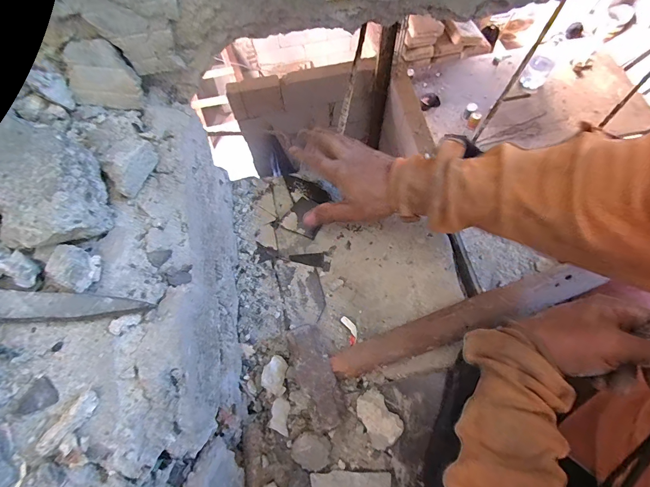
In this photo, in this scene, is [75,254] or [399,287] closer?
[75,254]

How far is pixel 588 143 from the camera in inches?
10.36

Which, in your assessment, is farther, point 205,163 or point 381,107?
point 381,107

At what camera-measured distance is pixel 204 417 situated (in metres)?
0.223

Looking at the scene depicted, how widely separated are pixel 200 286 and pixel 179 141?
121 mm

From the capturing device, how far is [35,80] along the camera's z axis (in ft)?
0.822

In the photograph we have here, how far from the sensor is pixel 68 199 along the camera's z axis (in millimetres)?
201

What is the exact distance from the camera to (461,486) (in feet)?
0.859

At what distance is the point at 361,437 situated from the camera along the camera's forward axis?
0.328 metres

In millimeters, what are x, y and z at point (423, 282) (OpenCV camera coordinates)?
(120, 47, 396)

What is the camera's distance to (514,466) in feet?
0.822

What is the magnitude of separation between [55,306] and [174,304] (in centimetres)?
6.7

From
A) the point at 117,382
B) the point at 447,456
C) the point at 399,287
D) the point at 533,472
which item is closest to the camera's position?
the point at 117,382

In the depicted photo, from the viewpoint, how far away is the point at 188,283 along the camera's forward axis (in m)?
0.238

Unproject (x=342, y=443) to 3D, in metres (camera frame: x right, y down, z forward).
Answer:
(0.017, 0.200, 0.324)

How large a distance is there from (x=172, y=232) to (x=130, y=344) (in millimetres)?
84

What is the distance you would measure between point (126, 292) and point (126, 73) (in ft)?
0.586

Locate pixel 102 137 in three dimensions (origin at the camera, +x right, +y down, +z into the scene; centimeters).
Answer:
(-16.9, -8.1, 24.8)

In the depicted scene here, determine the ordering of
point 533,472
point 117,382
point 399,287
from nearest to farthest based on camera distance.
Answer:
point 117,382
point 533,472
point 399,287

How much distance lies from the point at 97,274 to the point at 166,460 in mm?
128

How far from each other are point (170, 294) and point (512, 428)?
0.282 metres

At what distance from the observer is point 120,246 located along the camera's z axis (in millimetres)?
229
